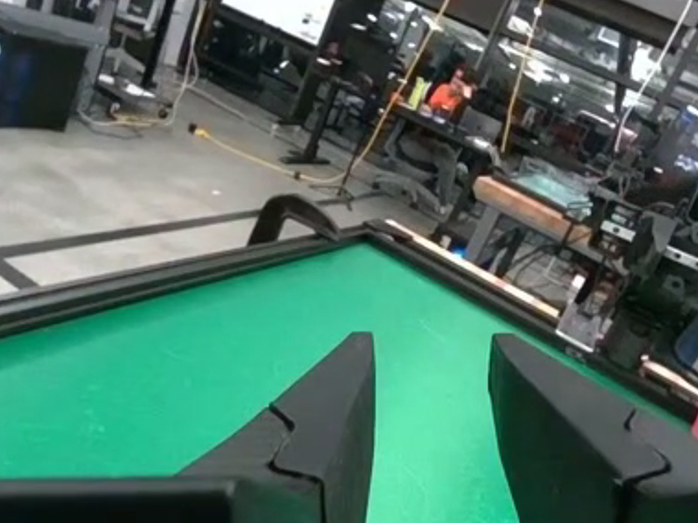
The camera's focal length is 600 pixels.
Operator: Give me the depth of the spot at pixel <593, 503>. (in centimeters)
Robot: The spot at pixel <593, 503> appears at a camera distance of 6.5 cm.
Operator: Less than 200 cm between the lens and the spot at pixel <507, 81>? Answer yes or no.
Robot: no
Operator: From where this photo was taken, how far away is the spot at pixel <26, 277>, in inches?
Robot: Looking through the camera, the spot at pixel <26, 277> is about 75.7 in away.
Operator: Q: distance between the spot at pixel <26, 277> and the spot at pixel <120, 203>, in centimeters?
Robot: Measured in 3D, the distance from the spot at pixel <26, 277> to the spot at pixel <120, 203> is 85.8 cm.
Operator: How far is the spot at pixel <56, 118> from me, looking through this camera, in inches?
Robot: The spot at pixel <56, 118> is at a depth of 125.7 in.
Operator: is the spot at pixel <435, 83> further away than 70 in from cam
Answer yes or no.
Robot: yes
